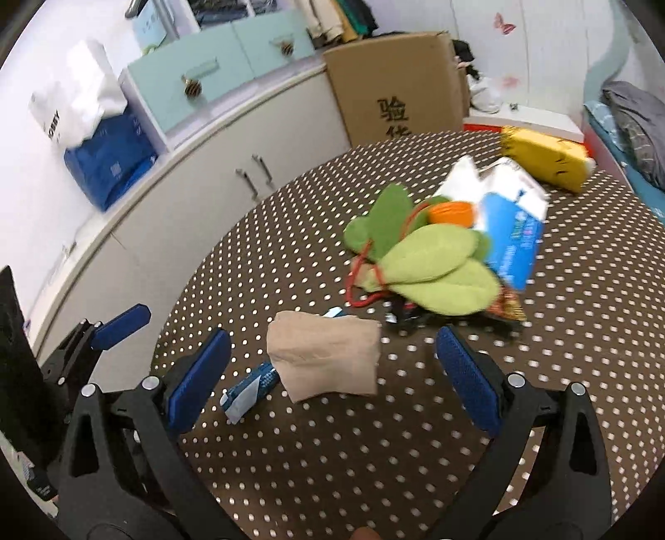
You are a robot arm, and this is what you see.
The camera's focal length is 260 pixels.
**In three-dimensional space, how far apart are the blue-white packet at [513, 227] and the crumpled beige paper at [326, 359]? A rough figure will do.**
14 cm

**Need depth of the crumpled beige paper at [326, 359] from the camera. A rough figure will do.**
13 cm

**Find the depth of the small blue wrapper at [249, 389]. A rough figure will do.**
14 cm

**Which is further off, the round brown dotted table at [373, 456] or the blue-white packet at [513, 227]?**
The blue-white packet

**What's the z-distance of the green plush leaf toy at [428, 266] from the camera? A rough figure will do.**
13 cm

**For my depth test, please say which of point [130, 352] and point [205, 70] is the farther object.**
Point [205, 70]

